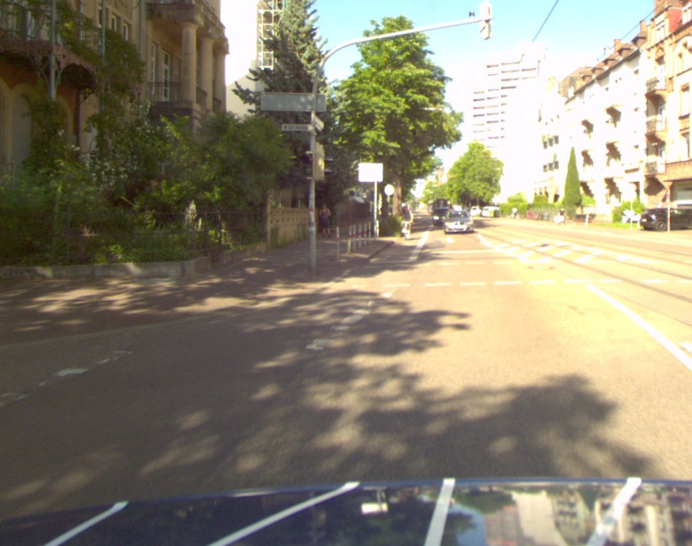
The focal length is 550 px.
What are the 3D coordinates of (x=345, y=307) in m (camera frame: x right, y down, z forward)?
(0.09, 0.56, 9.56)

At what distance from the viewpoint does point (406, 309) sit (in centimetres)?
912

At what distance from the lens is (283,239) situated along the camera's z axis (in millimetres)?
20692

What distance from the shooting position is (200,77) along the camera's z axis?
24.9 m

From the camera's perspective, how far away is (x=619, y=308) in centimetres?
811

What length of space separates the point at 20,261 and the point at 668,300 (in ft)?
40.4

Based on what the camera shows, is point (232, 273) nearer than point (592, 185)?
Yes

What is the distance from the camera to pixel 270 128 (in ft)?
70.1

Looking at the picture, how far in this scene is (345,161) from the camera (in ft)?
87.1

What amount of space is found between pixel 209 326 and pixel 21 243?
5061mm

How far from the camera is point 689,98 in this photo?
3616 centimetres

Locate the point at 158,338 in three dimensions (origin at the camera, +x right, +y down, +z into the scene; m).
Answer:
(-2.33, 0.81, 8.01)

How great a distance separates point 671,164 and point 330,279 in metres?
38.1

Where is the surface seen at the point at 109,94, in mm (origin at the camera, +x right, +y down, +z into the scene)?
(-6418, -5098, 16436)

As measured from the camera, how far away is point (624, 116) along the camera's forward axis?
1863 inches

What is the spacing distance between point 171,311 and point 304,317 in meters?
2.23

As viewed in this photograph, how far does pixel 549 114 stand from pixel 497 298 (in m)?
72.6

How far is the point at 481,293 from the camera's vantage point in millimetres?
10143

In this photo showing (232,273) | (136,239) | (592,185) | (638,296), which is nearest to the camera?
(638,296)

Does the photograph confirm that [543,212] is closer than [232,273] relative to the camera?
No

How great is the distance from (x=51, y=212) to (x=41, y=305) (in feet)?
10.6

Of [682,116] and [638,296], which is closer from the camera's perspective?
[638,296]

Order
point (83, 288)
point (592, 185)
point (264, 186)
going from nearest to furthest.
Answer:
point (83, 288) → point (264, 186) → point (592, 185)
